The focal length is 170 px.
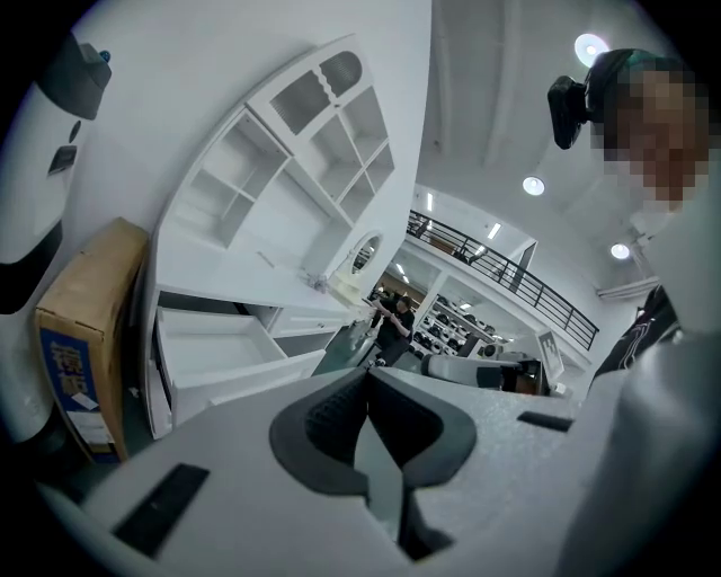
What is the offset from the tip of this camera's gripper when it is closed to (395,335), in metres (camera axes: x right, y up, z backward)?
(0.421, -0.573, -1.981)

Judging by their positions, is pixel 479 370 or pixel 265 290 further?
pixel 265 290

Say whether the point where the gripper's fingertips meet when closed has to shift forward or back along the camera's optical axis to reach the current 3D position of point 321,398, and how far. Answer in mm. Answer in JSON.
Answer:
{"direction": "back", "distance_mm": 40}

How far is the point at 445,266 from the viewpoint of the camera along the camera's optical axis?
424.4 cm

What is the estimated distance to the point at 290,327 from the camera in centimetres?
66.1

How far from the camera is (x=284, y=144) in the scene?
1.743ft

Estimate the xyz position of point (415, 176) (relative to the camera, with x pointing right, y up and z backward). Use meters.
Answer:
(0.729, 1.513, -2.055)

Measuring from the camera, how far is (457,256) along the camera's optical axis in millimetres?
4351

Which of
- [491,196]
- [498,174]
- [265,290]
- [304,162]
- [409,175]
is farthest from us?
[491,196]

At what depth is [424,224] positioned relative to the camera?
4769 millimetres

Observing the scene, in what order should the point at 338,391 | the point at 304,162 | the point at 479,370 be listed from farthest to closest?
the point at 304,162, the point at 479,370, the point at 338,391

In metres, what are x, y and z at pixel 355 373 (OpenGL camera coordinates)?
(-0.004, -0.053, -0.097)

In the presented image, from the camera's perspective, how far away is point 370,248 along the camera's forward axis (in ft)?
7.475

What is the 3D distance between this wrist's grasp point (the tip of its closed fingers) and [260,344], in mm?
581

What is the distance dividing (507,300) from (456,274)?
150.8cm

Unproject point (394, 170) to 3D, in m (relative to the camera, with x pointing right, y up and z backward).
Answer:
(0.264, 0.933, -1.211)

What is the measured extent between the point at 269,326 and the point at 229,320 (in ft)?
0.475

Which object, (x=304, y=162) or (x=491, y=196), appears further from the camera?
(x=491, y=196)

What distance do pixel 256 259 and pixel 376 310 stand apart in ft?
5.703

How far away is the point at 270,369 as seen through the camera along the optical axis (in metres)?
0.292

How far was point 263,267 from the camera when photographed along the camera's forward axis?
30.30 inches

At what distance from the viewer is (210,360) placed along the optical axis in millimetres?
362

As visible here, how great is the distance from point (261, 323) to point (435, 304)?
4475 millimetres

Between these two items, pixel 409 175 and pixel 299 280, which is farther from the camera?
pixel 409 175

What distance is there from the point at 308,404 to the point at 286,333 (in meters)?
0.677

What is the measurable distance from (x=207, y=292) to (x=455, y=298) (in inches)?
213.75

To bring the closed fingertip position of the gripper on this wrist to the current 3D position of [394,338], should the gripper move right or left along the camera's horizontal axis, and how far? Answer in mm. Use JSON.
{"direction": "right", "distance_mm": 402}
